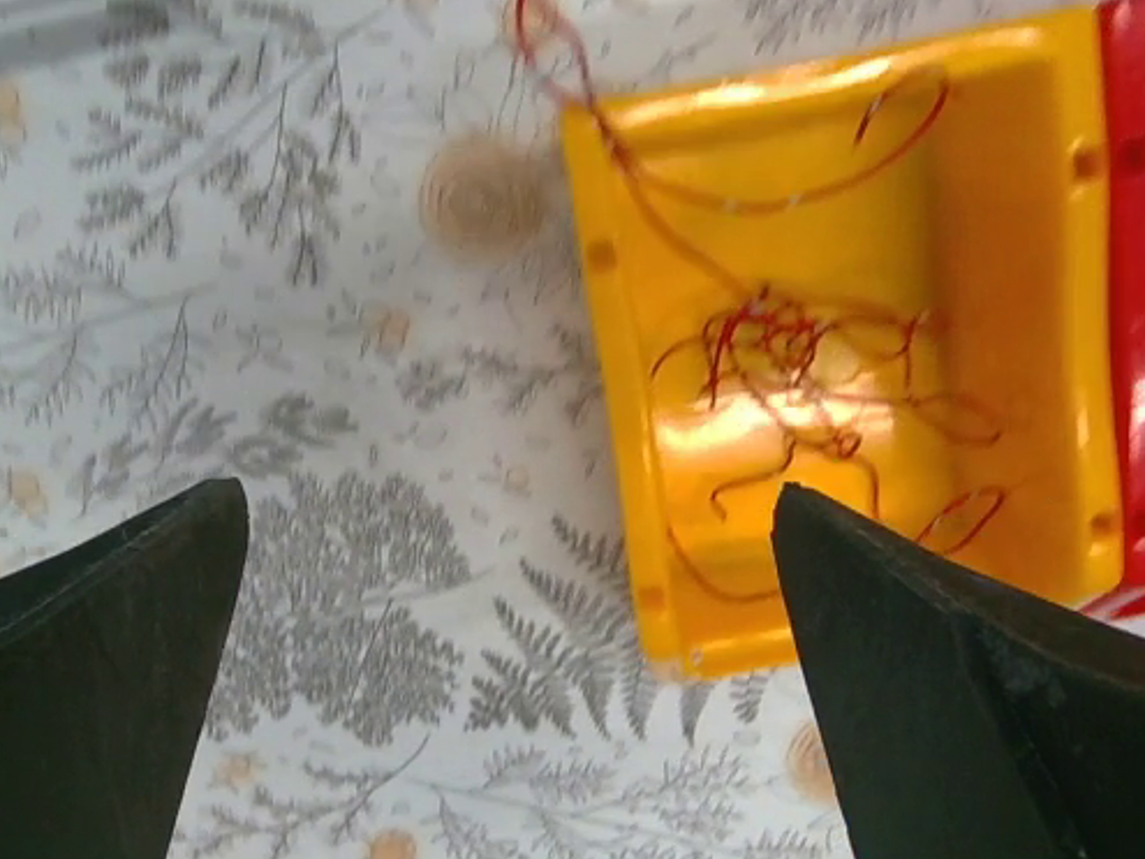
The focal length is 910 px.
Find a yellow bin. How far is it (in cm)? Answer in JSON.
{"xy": [977, 237], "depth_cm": 24.9}
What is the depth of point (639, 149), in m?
0.208
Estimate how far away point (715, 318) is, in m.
0.290
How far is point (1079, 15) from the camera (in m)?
0.195
